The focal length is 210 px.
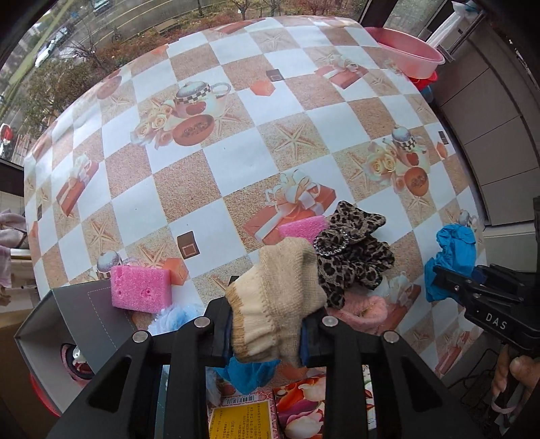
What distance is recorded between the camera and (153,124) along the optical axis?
0.21 metres

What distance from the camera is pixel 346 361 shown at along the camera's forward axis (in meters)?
0.06

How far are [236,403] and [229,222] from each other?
210mm

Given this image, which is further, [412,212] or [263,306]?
[412,212]

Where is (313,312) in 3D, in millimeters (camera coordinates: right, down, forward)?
(21, 36, 84)

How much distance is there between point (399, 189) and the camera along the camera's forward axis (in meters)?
0.22

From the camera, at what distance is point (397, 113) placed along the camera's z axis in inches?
8.99

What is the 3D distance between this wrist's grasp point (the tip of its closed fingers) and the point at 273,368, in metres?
0.09

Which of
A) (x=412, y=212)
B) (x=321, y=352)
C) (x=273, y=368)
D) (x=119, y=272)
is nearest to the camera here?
(x=321, y=352)

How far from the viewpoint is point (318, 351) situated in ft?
0.22

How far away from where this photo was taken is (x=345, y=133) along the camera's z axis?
0.22 metres

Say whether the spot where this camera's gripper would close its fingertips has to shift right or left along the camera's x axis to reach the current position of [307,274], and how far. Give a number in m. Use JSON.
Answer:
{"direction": "right", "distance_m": 0.019}

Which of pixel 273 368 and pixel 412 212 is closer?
pixel 273 368

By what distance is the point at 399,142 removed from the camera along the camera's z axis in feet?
0.74

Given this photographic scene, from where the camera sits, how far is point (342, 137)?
22.1 centimetres

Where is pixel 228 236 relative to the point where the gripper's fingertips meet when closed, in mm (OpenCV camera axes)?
(-36, -29, 77)

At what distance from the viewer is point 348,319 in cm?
15.5

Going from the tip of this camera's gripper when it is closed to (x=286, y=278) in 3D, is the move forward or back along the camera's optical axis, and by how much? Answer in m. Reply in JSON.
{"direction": "back", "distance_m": 0.047}

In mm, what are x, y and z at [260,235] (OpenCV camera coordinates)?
(-4, 5, 209)

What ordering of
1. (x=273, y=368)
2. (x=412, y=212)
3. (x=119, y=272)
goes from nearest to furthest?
(x=273, y=368) < (x=119, y=272) < (x=412, y=212)

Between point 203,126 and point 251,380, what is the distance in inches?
10.66

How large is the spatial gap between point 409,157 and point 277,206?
0.21 metres

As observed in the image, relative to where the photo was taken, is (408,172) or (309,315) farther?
(408,172)

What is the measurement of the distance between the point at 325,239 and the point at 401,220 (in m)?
0.13

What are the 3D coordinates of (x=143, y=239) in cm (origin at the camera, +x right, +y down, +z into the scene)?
(-13.4, 1.0, 20.3)

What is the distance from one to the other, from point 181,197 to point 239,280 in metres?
0.15

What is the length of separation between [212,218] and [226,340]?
151 mm
